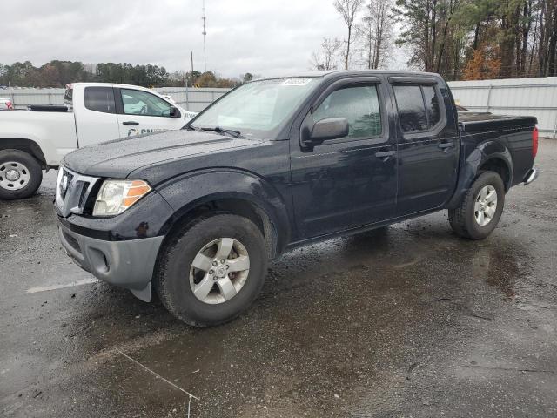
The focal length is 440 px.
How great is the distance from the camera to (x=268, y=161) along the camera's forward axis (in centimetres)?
326

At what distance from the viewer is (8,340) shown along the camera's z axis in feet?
9.93

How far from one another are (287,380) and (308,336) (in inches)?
20.0

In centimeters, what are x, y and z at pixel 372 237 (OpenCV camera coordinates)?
(114, 34, 534)

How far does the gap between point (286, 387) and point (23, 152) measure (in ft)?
21.6

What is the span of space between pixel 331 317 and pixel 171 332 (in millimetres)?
1185

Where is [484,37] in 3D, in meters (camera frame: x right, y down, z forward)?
(18.31, -15.22, 39.19)

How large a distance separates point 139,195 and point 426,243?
3552 millimetres

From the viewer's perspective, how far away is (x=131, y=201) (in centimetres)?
277

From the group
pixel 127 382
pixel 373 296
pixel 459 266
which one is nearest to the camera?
pixel 127 382

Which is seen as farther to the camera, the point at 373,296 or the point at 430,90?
the point at 430,90

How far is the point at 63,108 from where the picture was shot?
763cm

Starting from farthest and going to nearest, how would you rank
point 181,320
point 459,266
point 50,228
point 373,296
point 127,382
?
point 50,228 > point 459,266 > point 373,296 > point 181,320 > point 127,382

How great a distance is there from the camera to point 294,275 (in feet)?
13.8

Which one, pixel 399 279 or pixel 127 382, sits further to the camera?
pixel 399 279

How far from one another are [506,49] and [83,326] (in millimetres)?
41082

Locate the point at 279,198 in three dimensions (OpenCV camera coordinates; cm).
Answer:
(1, -8, 333)

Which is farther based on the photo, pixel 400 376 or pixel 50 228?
pixel 50 228

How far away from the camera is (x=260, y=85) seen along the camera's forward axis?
4.30 m

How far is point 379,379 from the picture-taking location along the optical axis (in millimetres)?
2621

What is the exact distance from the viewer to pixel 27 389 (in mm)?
2520

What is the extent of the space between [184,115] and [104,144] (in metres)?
5.25

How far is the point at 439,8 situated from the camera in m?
41.9
